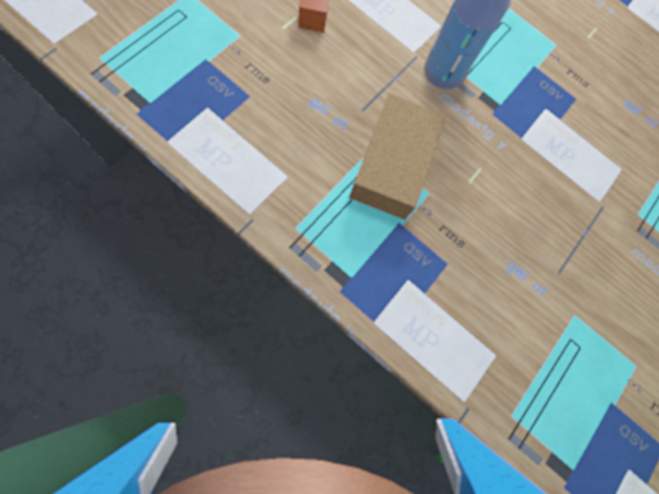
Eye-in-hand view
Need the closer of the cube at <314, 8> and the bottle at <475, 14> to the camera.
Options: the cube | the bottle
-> the bottle
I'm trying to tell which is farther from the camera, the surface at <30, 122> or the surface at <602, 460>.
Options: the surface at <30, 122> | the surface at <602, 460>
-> the surface at <30, 122>
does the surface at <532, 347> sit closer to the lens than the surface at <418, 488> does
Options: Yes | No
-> Yes
